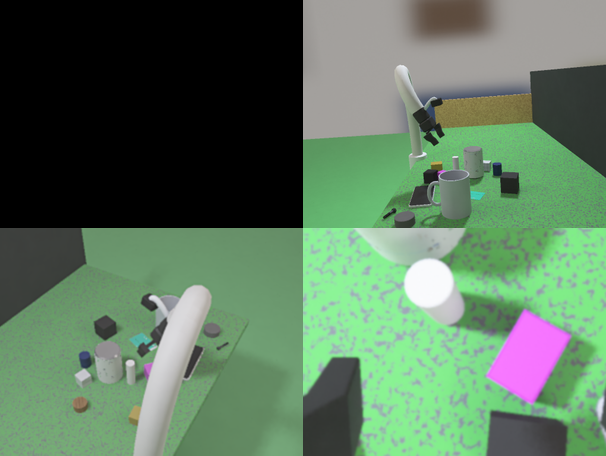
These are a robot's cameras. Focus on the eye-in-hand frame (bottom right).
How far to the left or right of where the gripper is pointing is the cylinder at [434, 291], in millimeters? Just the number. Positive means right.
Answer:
-14
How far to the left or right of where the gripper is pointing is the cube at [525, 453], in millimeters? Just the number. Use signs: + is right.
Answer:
+33
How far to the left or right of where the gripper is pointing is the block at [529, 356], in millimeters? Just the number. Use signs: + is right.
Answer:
+37
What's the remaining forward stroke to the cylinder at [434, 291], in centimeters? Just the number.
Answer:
8.7
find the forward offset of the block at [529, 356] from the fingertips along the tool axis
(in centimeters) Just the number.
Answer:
10.3
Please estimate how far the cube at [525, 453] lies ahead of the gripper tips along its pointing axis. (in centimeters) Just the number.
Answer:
7.8
